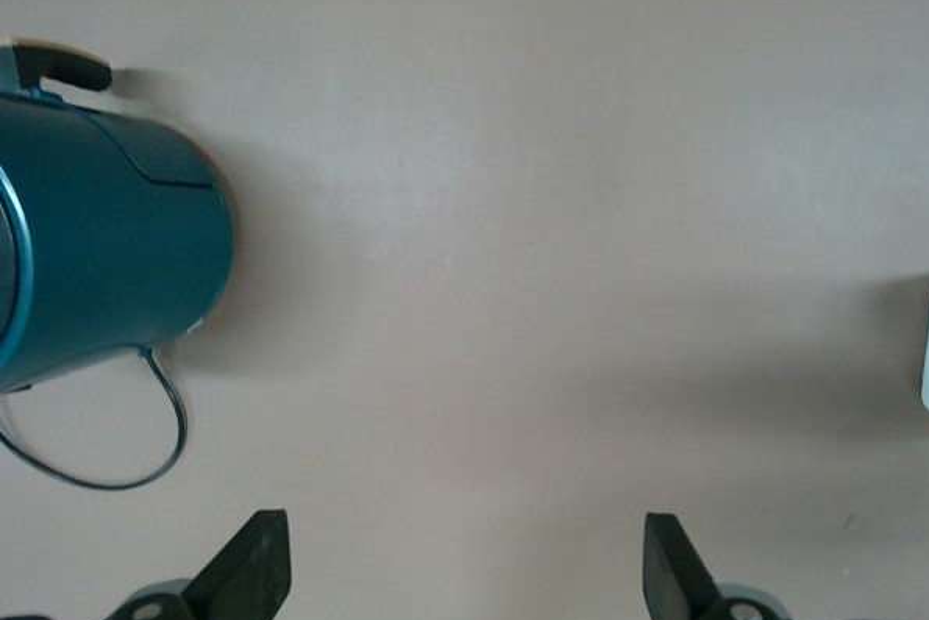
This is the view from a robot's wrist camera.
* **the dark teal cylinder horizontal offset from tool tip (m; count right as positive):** -0.277
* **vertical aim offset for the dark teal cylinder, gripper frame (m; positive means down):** -0.105
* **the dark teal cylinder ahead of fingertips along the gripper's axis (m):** 0.288
